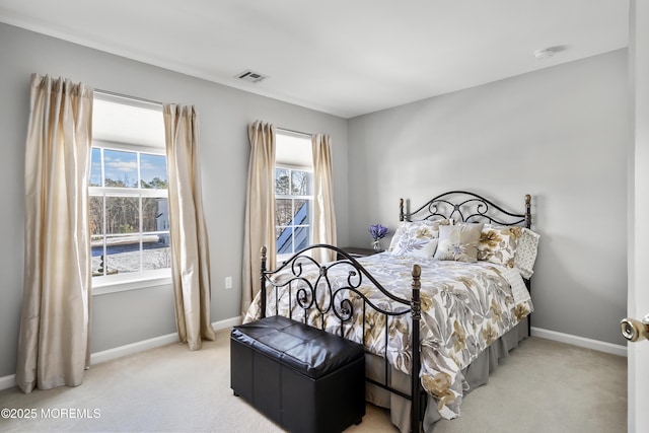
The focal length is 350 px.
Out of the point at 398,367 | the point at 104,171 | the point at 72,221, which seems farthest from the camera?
the point at 104,171

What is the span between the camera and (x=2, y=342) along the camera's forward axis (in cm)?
235

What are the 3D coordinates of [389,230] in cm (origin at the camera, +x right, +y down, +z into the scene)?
(81, 18, 441)

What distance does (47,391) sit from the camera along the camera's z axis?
234 centimetres

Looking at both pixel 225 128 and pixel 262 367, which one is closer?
pixel 262 367

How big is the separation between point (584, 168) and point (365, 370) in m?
2.54

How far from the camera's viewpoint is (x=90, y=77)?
8.87 feet

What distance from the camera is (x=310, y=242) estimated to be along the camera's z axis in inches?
175

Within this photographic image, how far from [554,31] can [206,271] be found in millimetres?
3349

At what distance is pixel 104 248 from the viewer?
9.75ft

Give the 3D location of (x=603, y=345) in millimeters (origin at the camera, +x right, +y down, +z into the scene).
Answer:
(2292, 1057, 2904)

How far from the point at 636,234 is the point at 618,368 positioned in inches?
95.5

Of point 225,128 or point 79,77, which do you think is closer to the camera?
point 79,77

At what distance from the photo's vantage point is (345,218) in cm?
487

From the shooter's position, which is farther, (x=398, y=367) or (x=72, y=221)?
(x=72, y=221)

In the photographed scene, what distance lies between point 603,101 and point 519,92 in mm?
669

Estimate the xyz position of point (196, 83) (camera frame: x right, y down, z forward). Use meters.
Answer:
(-1.20, -1.24, 3.30)

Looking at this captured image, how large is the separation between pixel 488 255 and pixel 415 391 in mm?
1764

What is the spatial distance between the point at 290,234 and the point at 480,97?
8.46ft

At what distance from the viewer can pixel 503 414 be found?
6.72ft

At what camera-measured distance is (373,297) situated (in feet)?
6.87

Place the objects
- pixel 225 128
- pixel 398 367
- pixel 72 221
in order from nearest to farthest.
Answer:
1. pixel 398 367
2. pixel 72 221
3. pixel 225 128

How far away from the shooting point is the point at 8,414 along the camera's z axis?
2.07m
